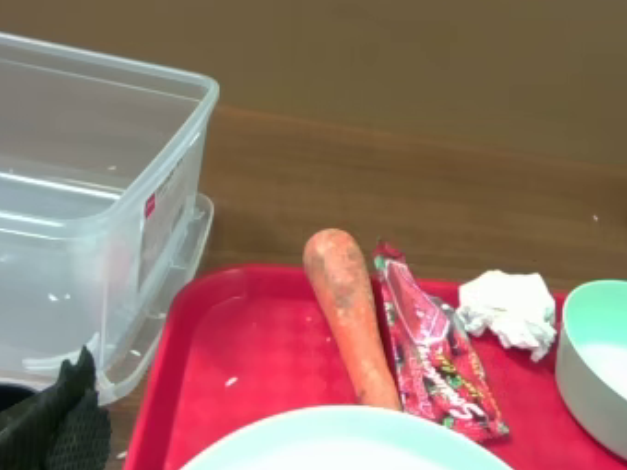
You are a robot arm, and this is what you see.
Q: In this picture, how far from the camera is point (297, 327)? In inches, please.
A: I'd say 13.9 in.
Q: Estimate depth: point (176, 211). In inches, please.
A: I'd estimate 13.9 in.
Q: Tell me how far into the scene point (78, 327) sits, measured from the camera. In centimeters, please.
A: Somewhere near 27.7 cm.
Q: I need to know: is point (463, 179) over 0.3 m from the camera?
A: yes
